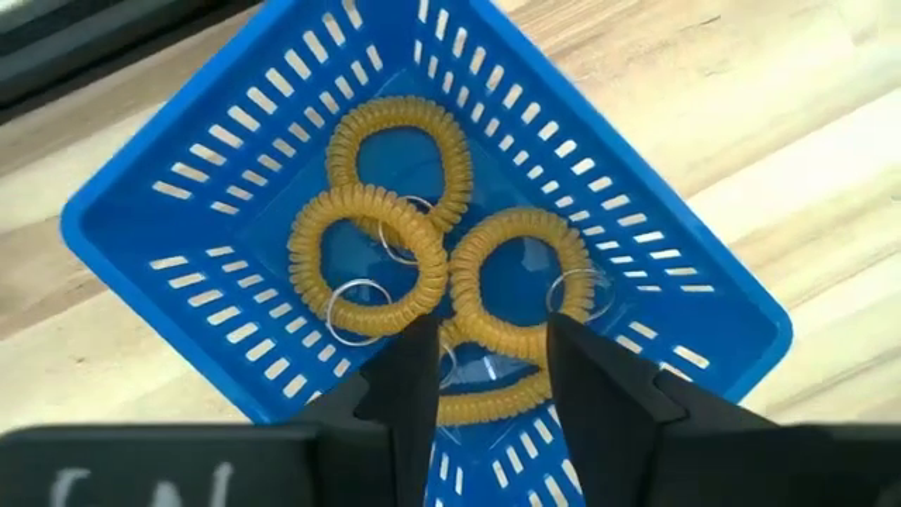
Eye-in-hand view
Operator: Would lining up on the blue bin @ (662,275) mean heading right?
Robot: Yes.
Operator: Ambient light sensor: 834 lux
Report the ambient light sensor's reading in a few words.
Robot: 834 lux
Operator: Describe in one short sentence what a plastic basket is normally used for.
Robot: It is used for storing or carrying small items.
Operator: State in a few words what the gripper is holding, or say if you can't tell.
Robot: Nothing clearly held
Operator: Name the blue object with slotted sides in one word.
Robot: Basket
